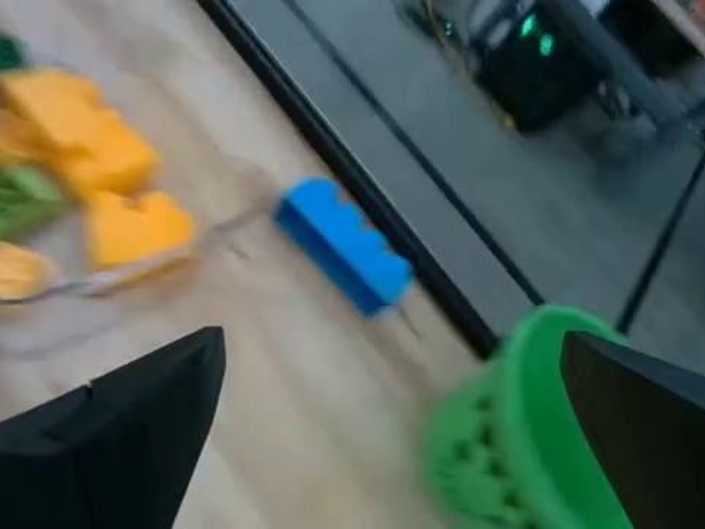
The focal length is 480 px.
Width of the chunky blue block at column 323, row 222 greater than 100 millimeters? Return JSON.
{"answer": false}
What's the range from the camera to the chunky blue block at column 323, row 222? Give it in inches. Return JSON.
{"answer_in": 16.0}
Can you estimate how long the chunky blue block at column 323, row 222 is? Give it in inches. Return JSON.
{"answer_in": 5.1}
